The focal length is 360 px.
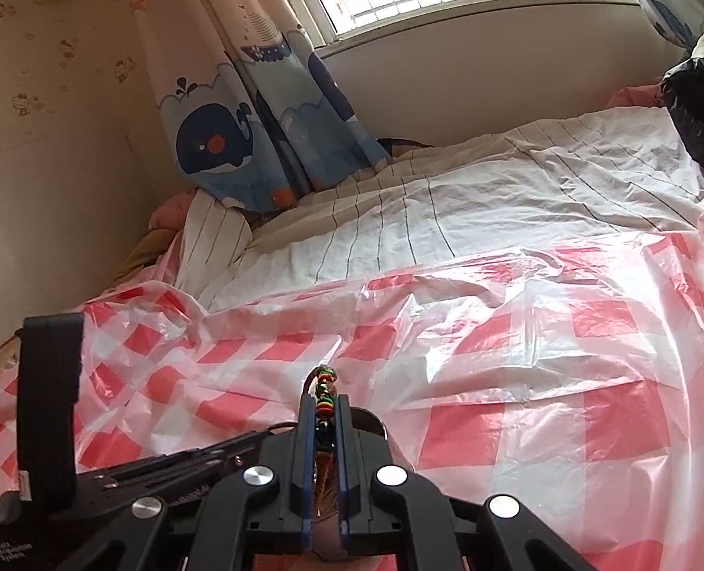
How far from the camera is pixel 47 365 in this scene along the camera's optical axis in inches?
3.78

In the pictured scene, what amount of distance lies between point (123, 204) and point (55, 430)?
121.5 centimetres

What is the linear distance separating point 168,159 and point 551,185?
3.821 ft

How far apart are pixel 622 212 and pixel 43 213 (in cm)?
132.5

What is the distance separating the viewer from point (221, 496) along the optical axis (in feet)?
0.208

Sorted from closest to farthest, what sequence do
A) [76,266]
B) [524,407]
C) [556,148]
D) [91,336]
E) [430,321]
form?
[524,407] → [430,321] → [91,336] → [556,148] → [76,266]

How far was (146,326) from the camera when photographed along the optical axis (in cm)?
55.4

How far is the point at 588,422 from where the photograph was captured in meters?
0.173

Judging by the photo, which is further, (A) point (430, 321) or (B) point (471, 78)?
(B) point (471, 78)

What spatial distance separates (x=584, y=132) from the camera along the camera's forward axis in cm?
62.6

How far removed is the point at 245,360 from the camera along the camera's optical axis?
1.330ft

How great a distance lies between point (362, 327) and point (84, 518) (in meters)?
0.324

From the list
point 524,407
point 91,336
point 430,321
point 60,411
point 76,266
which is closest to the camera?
point 60,411

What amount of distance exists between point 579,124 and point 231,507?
3.024ft

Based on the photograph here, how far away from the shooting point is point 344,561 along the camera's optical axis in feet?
0.557

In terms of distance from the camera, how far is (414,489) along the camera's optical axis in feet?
0.226

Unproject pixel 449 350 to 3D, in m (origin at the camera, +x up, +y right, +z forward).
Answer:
(-0.054, 0.084, 0.298)

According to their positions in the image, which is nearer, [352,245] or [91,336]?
[91,336]

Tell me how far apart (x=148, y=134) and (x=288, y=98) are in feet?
1.974

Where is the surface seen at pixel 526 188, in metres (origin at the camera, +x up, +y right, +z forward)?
(0.179, 0.313, 0.576)

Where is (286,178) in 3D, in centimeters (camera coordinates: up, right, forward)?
(28.7, -16.9, 91.5)

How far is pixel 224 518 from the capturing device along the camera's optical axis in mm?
57
